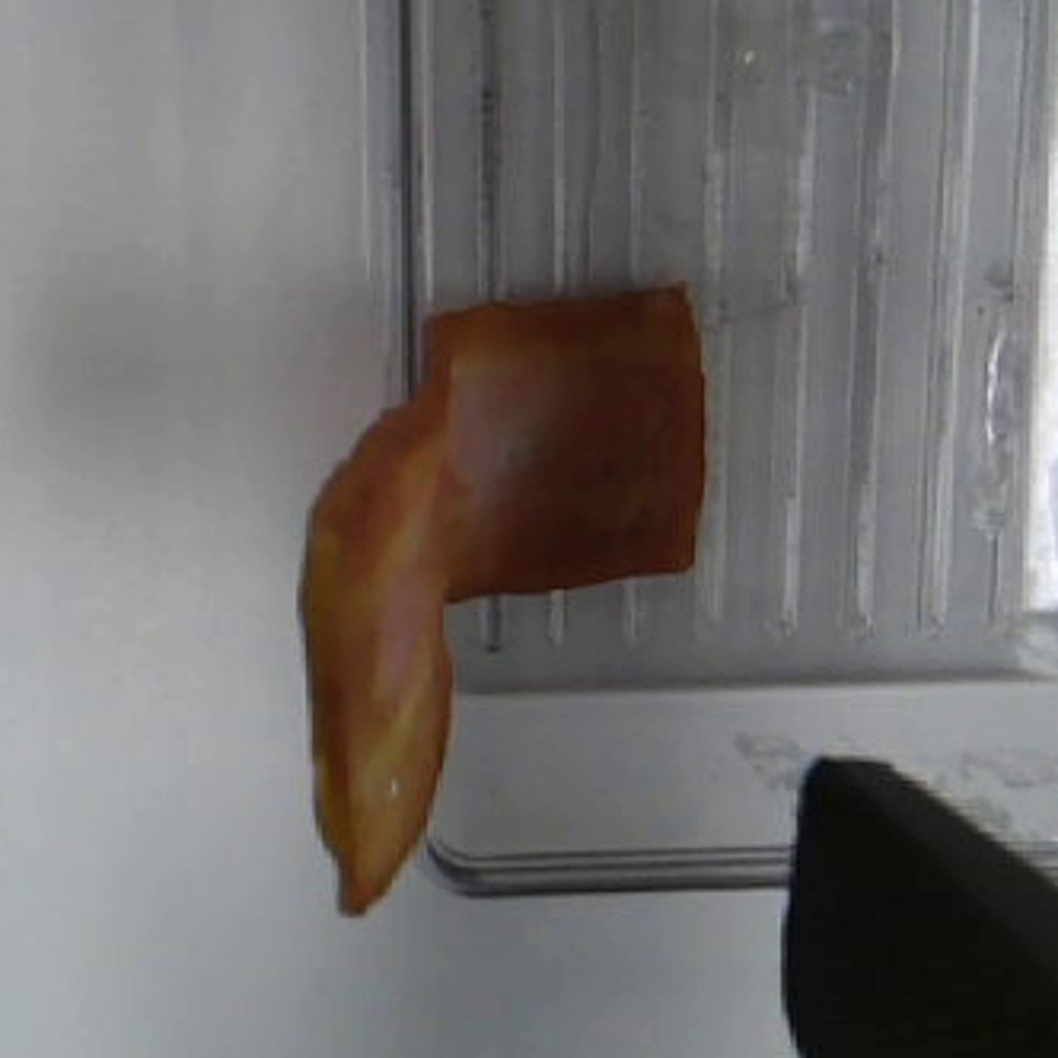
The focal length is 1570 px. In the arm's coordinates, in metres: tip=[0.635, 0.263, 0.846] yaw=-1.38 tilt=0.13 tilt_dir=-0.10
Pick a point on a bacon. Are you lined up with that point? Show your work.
Bacon: at (482, 521)
Where the gripper would land: (320, 758)
Error right in the image ≈ 0.028 m
Error up in the image ≈ -0.002 m
Image right, in the arm's axes = (cos(yaw), sin(yaw)) = (cos(-1.38), sin(-1.38)) = (0.190, -0.982)
Image up, in the arm's axes = (-sin(yaw), cos(yaw)) = (0.982, 0.190)
Move = error right · image right + error up · image up = 0.028 · (0.190, -0.982) + (-0.002) · (0.982, 0.190) = (0.003, -0.028) m
Target = tip + move = (0.635, 0.263) + (0.003, -0.028) = (0.638, 0.235) m
Distance to move = √(0.003² + (-0.028)²) = 0.028 m
Lined up (within 0.02 m)? 0.028 ≥ 0.02, so no
